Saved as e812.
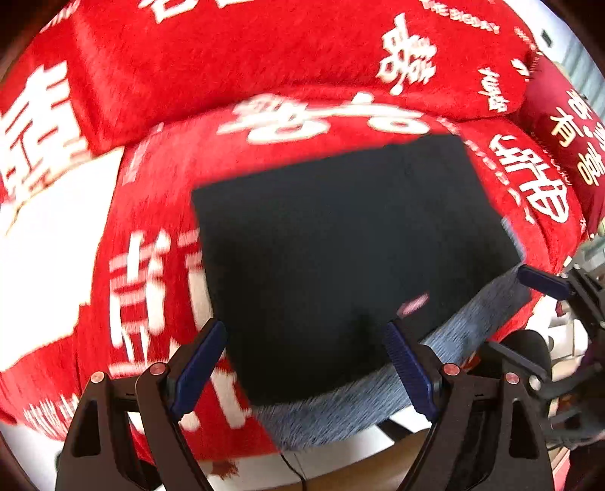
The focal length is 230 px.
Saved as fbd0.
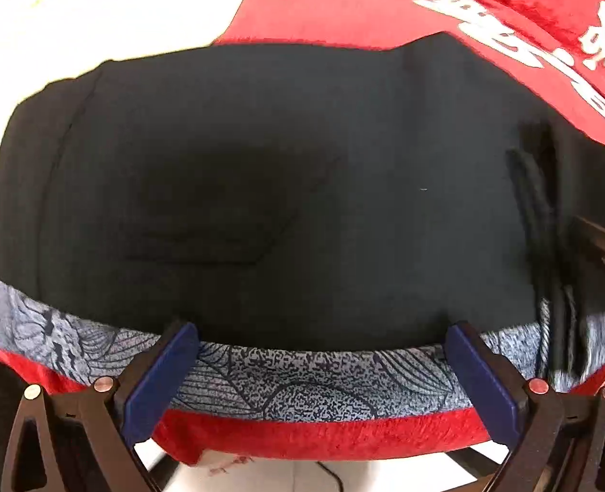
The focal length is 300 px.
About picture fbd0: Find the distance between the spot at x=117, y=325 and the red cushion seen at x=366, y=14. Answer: About 12.5in.
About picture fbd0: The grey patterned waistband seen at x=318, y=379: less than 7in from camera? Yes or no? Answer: Yes.
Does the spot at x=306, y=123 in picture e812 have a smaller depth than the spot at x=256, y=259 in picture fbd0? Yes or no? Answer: No.
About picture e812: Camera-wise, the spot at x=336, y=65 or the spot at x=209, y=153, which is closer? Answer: The spot at x=209, y=153.
